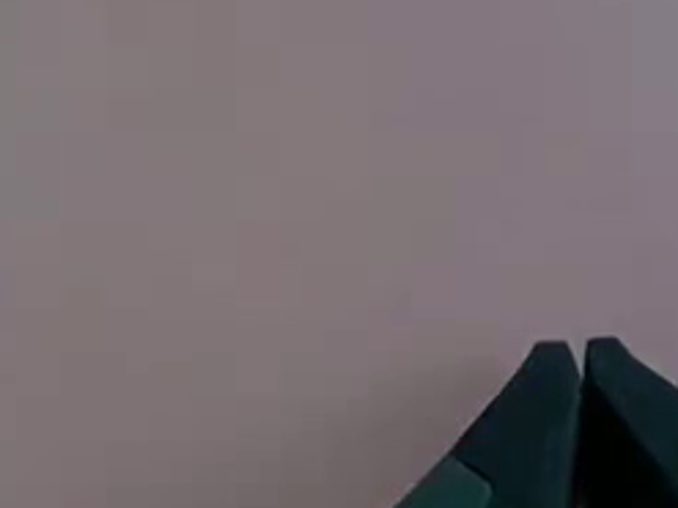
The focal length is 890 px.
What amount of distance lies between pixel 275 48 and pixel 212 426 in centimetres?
6.4

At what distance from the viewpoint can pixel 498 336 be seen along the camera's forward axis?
11.5cm

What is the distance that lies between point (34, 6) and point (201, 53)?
0.132ft

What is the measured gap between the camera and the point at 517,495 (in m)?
0.066

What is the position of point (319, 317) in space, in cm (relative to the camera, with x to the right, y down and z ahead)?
(-0.2, 0.9, 12.6)

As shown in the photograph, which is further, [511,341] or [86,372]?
[86,372]

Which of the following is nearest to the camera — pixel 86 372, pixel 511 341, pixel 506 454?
pixel 506 454

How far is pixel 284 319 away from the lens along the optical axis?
0.128 m

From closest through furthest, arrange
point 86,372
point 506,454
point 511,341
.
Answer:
point 506,454 < point 511,341 < point 86,372

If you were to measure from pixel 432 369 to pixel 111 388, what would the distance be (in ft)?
0.153

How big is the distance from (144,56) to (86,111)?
0.013 m

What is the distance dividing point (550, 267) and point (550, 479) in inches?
2.04

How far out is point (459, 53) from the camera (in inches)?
5.45

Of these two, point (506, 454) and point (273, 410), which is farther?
point (273, 410)

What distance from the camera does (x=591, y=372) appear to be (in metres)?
0.092

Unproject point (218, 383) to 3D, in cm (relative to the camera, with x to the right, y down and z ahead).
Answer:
(-1.6, 1.8, 12.7)

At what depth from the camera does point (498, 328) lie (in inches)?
4.54

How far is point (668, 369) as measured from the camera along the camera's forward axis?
105mm

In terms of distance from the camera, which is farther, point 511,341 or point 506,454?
point 511,341

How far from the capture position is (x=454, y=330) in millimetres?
117

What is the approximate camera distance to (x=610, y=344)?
9.9 cm

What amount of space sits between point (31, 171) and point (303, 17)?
51 millimetres

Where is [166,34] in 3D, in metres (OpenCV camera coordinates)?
(-0.029, -0.038, 0.162)
